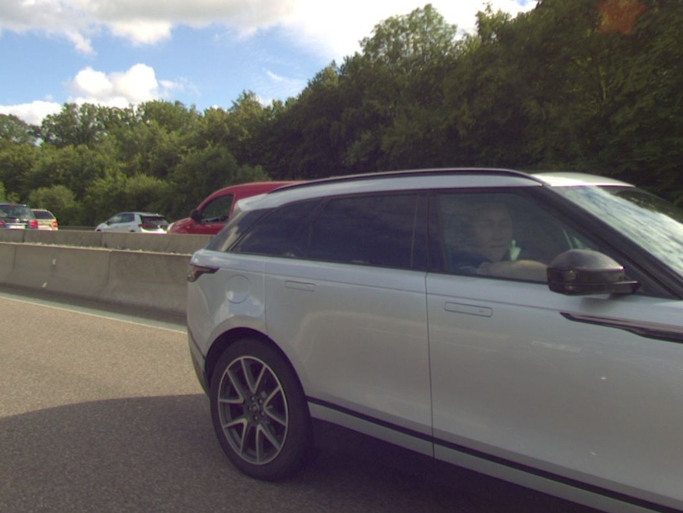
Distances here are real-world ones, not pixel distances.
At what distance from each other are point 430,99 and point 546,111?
11.9 m

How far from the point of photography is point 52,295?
1141 cm

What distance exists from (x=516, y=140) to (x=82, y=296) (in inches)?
1552

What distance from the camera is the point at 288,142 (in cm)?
6495

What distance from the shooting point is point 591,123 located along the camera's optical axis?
1660 inches

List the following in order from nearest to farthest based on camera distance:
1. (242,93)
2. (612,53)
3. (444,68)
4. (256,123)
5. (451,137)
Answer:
(612,53) → (451,137) → (444,68) → (256,123) → (242,93)

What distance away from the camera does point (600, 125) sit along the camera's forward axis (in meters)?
43.2

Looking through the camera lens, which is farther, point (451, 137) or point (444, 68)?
point (444, 68)

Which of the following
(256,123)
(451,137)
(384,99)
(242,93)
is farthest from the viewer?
(242,93)

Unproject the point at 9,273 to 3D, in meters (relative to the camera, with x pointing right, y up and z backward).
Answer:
(-6.47, -0.32, -12.93)

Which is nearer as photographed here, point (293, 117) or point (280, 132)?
point (293, 117)

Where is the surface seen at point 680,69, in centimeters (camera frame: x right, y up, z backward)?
(1884, 1010, -3660)

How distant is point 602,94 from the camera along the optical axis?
3929 cm

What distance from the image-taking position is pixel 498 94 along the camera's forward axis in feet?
135

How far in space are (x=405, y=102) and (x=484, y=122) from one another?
7978 mm

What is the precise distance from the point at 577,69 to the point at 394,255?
43.2m

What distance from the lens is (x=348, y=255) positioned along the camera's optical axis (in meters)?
5.21

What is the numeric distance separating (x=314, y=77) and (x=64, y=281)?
2078 inches

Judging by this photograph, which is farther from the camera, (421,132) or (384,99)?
(384,99)

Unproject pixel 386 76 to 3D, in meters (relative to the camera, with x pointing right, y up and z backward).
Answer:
(3.70, 14.23, -53.07)

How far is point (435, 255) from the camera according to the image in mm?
4363

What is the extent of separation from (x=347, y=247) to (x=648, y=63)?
37725 millimetres

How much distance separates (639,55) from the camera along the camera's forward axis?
3761cm
